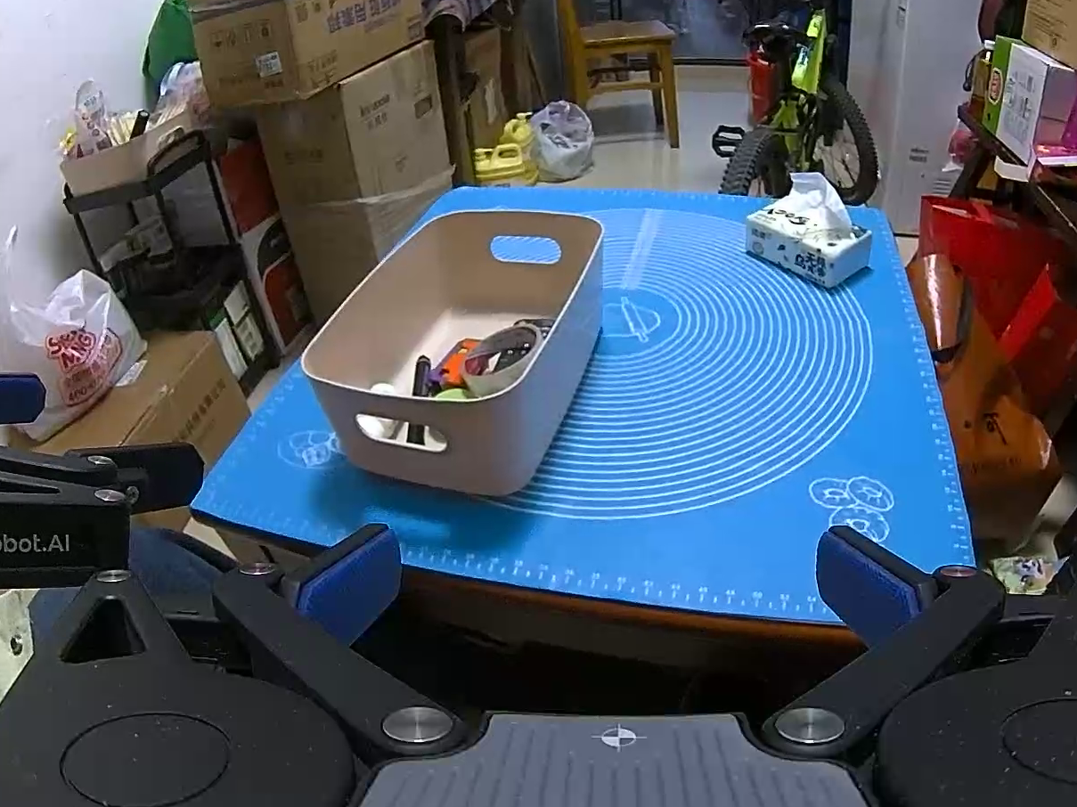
**If the robot was trying to centre the tissue box at 797,241, did its aim overshoot to the left?**
Yes

**To slide the tissue box at 797,241 to the nearest side edge of the photo, which way should it move, right or left?**
Right

